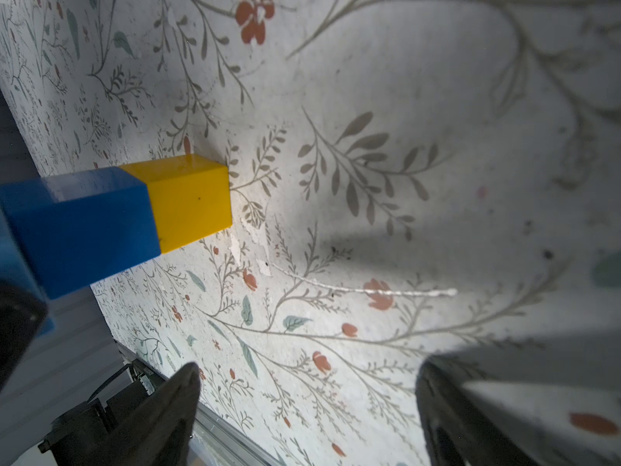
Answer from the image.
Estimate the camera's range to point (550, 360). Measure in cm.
7 centimeters
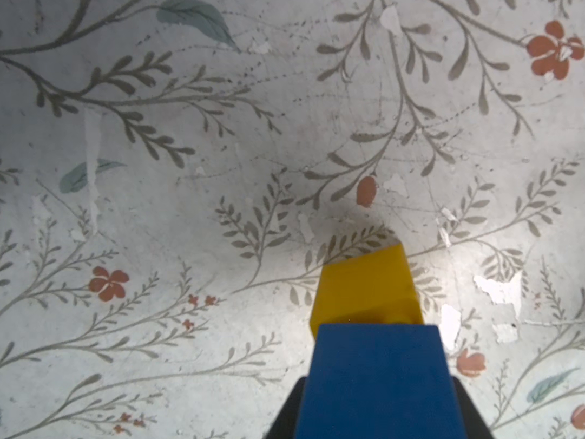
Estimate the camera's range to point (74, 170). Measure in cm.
15 centimeters
